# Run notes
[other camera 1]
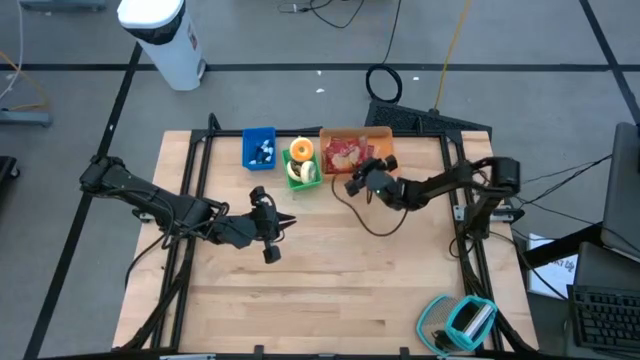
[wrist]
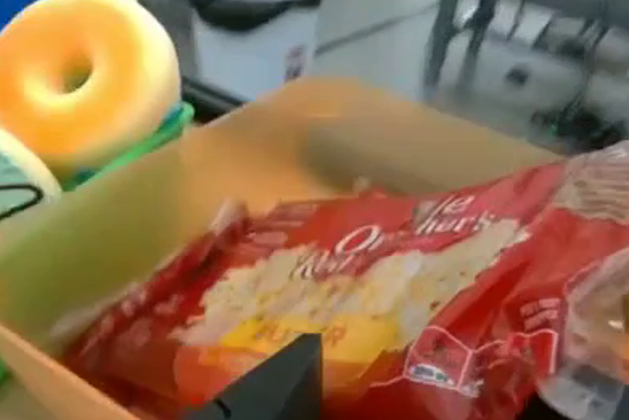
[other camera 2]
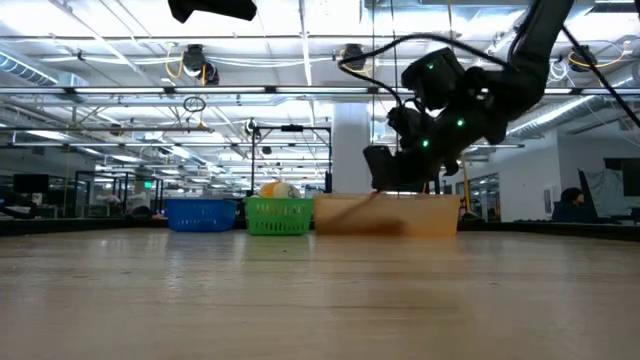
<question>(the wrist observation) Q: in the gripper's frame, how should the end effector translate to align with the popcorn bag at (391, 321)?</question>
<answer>Left by 0.004 m, then up by 0.007 m</answer>
